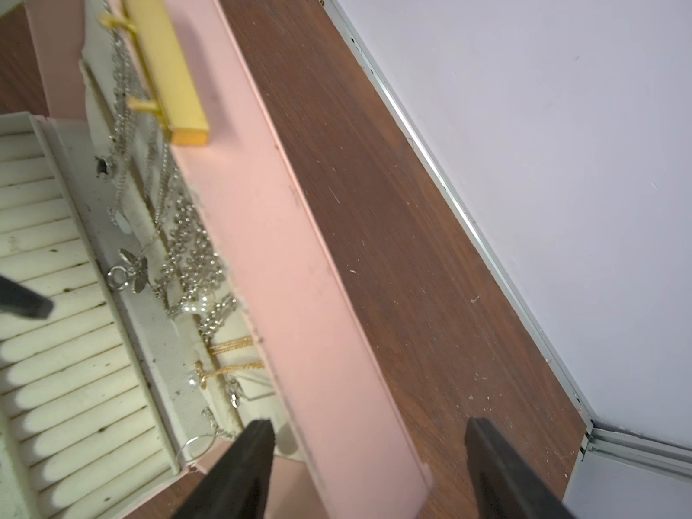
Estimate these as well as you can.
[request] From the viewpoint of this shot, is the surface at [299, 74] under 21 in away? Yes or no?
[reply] Yes.
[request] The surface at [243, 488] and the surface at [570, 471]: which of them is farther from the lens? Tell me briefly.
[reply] That's the surface at [570, 471].
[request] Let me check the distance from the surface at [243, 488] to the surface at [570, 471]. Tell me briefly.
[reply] I'd say 24.1 in.
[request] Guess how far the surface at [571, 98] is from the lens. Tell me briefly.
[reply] 11.9 in from the camera.
